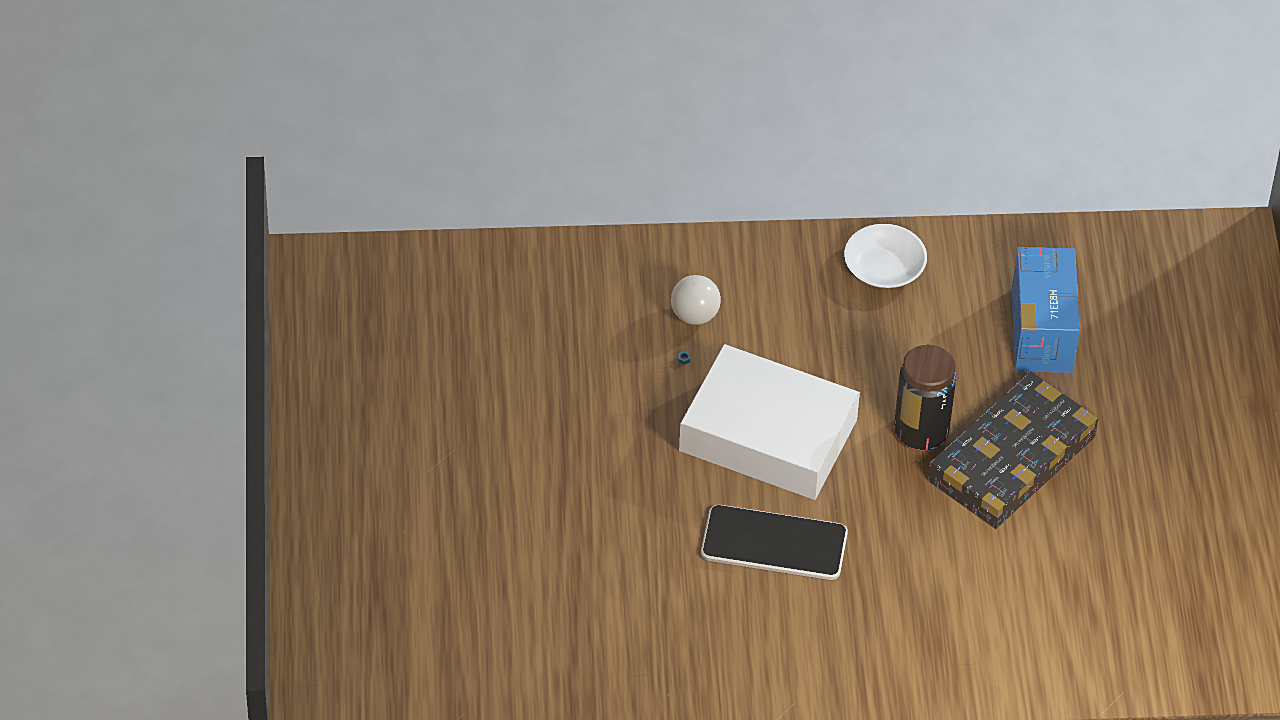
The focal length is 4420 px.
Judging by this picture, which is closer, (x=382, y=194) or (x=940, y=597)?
(x=940, y=597)

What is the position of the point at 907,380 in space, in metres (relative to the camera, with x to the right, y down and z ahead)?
(0.295, 0.023, 4.875)

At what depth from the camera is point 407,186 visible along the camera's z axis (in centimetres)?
632.1

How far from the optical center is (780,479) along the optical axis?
4907 mm

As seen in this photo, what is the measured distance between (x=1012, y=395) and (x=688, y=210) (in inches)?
55.57

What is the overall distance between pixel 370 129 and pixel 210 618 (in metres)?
0.884

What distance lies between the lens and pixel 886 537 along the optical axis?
4880 millimetres

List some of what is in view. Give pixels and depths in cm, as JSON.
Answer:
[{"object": "jar", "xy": [925, 397], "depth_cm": 487.4}, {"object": "ball", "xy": [695, 299], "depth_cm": 502.0}]

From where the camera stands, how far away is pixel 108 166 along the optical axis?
6332mm

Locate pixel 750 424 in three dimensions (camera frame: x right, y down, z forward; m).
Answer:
(0.123, 0.072, 4.908)

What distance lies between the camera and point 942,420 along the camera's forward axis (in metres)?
4.916

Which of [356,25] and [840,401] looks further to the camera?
[356,25]

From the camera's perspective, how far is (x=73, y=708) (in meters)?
5.752

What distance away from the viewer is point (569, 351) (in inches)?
198.16

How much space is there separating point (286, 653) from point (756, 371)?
24.59 inches

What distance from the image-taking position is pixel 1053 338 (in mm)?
4981

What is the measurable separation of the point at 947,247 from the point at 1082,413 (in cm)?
30.5

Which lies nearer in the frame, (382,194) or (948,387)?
(948,387)
